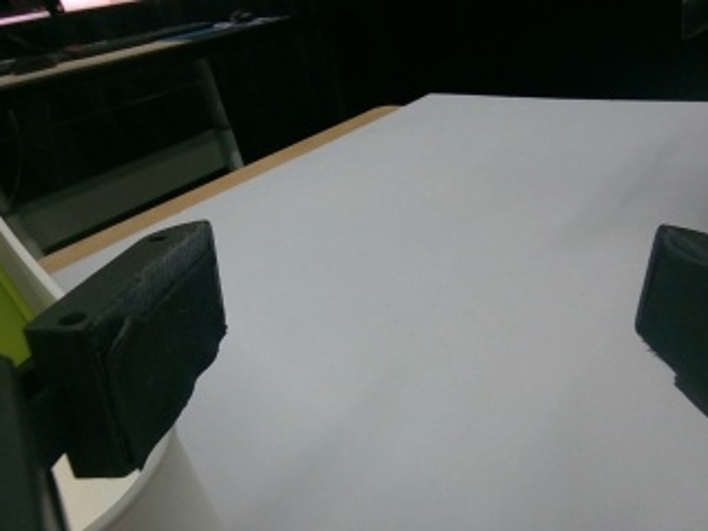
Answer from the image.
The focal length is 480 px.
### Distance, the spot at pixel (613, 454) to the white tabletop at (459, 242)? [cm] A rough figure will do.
Around 18 centimetres.

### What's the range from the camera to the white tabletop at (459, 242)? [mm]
Looks like 326 millimetres.

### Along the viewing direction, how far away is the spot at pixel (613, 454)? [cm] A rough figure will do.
The camera is 17 centimetres from the spot at pixel (613, 454).

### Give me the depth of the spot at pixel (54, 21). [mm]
That's 1503 millimetres.

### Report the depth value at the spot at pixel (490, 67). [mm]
1322 millimetres.

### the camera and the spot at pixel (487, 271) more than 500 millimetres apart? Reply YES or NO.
NO

